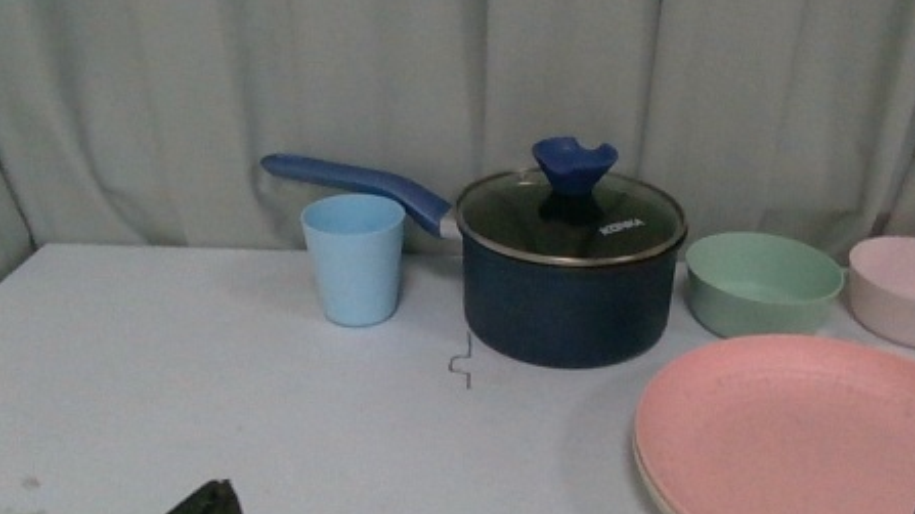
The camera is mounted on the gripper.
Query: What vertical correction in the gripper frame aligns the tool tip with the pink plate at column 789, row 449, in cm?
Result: down by 24.8 centimeters
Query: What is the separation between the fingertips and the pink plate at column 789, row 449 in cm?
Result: 43.5 centimeters
